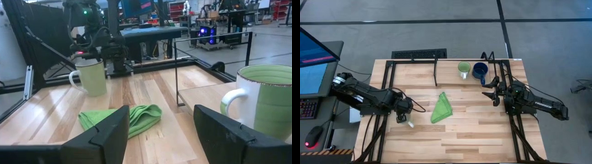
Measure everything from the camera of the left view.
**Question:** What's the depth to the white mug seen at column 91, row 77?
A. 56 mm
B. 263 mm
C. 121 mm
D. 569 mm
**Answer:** D

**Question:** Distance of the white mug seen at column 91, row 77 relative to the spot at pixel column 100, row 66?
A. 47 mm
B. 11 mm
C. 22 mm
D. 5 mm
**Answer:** A

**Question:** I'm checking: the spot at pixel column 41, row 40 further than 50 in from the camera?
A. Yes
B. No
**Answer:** B

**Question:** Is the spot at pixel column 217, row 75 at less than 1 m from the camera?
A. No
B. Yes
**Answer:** B

